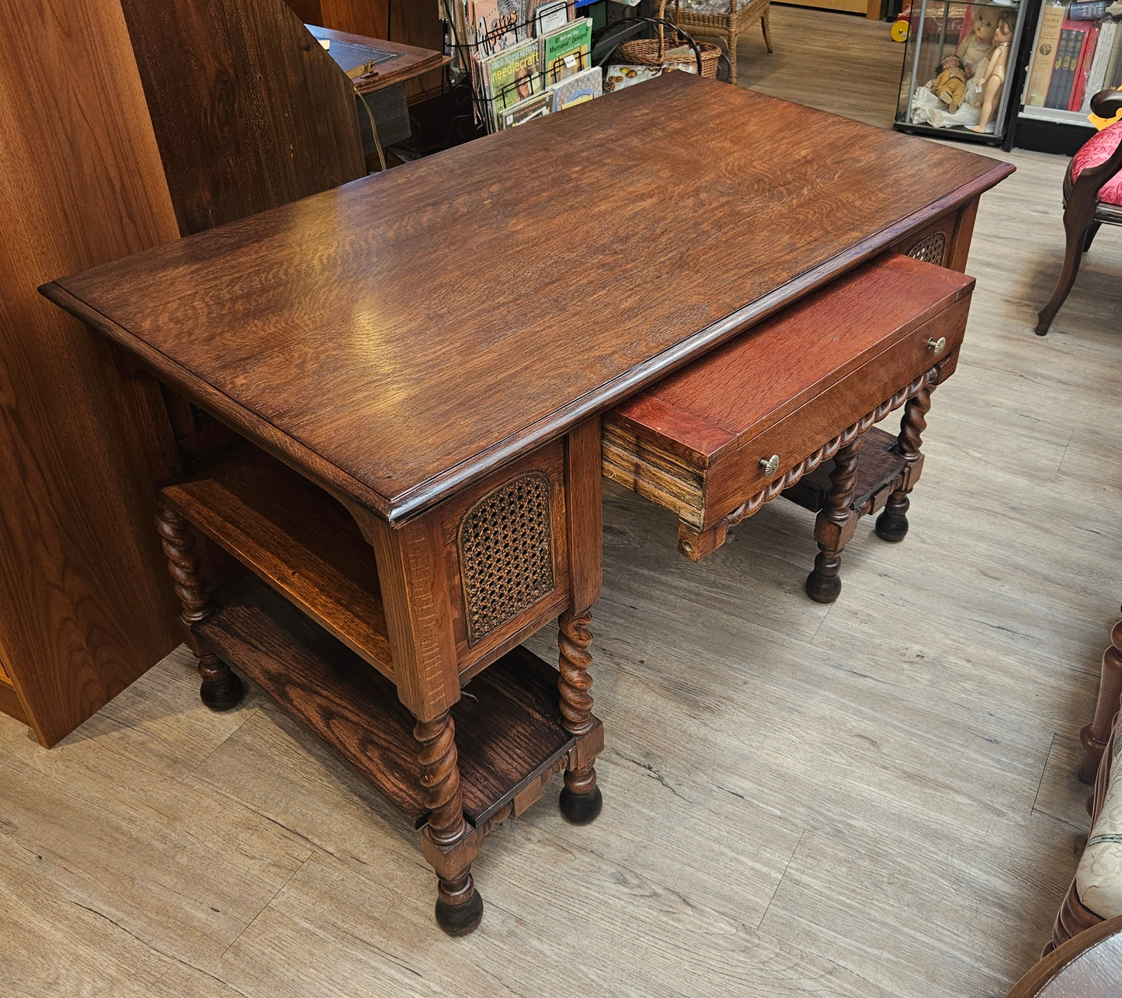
Q: What is the real-world size of the wooden tabletop located at [514, 282] at its longest in m? Format: JSON
A: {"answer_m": 1.40}
Q: What depth would a depth sensor at the camera report for the side shelf located at [377, 715] in m? Format: JSON
A: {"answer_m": 2.87}
Q: I'm curious how long the side shelf located at [377, 715] is. Give it in m. Format: JSON
A: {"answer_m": 0.66}
